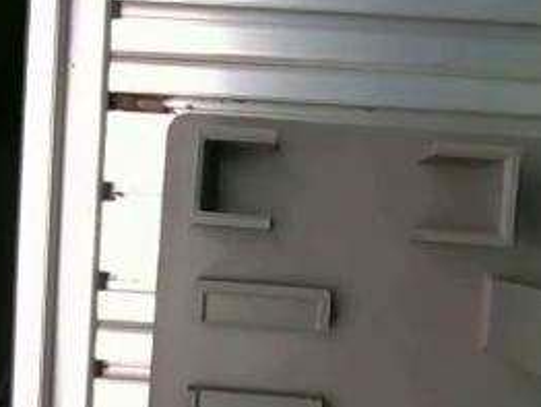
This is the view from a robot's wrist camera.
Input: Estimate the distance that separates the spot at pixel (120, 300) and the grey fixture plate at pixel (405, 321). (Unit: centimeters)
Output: About 12.6 centimeters, straight-line.
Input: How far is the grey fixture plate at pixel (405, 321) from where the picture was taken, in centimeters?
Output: I'd estimate 35.5 centimeters.
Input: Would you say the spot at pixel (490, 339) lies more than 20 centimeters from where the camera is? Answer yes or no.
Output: Yes.
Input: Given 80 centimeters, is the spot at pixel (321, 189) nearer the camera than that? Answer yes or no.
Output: Yes.
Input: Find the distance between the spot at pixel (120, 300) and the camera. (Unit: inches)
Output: 14.3 inches or so.
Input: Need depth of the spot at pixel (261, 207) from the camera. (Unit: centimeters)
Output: It's 35.6 centimeters away.
